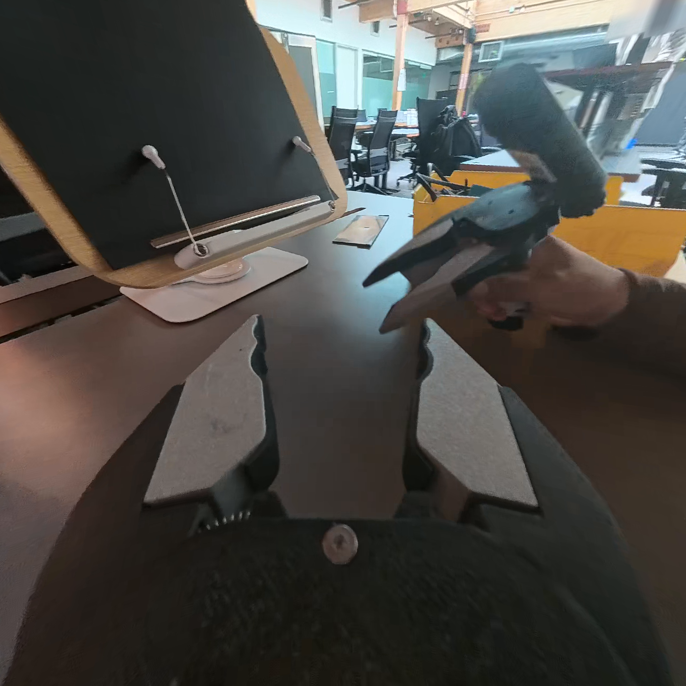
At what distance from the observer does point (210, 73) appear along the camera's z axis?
0.293 metres

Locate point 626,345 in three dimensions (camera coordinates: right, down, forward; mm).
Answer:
(244, 2, 247)

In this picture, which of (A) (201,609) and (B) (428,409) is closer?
(A) (201,609)

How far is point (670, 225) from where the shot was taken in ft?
0.963

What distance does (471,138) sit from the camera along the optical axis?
1832 mm

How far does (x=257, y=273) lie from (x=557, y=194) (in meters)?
0.352

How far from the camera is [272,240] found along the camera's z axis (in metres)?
0.319

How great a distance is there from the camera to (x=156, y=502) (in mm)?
60

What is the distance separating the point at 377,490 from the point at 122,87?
1.200ft

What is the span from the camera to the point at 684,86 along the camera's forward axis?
414.6 cm

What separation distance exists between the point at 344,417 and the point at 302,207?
264 millimetres

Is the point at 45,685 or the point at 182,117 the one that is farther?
the point at 182,117

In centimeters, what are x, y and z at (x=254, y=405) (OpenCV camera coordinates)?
(-2.6, 1.8, 8.3)

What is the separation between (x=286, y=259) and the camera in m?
0.456

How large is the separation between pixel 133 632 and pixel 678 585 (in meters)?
0.228

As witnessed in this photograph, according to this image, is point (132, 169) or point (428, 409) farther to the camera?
point (132, 169)

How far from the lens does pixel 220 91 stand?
0.978 ft

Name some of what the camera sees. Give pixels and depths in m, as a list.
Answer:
- dark table [93, 389]: 0.246 m
- flat dark packet [362, 235]: 0.548 m
- yellow bin [623, 234]: 0.312 m
